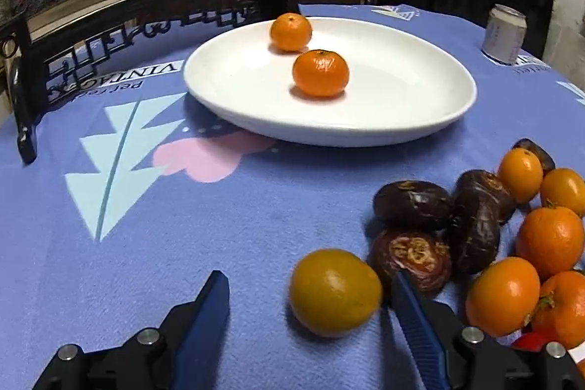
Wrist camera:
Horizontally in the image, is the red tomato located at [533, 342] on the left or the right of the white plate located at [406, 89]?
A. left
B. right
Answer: B.
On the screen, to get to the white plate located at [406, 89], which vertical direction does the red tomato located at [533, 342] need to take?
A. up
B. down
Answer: A.
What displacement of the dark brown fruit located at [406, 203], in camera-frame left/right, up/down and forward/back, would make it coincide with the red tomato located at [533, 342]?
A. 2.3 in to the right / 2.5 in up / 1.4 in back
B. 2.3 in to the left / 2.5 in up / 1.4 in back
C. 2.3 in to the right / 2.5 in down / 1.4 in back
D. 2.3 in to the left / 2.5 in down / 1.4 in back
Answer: C.
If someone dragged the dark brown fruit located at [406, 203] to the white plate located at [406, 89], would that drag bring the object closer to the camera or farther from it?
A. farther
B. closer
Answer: A.
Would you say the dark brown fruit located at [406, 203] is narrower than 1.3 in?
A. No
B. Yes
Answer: B.
